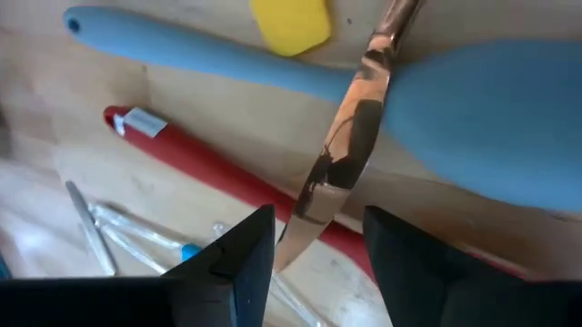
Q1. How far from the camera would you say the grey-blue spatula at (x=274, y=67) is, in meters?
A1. The distance from the camera to the grey-blue spatula at (x=274, y=67) is 0.131 meters.

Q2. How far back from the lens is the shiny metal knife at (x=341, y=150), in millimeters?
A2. The depth of the shiny metal knife at (x=341, y=150) is 110 millimeters.

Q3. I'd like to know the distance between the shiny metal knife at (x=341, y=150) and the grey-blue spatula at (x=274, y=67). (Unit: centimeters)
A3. The real-world distance between the shiny metal knife at (x=341, y=150) and the grey-blue spatula at (x=274, y=67) is approximately 5.1 centimeters.

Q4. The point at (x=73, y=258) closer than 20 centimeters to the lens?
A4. no

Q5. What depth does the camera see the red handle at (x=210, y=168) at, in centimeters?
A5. From the lens, the red handle at (x=210, y=168) is about 16.1 centimeters away.

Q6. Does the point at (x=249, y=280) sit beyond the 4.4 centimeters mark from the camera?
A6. yes

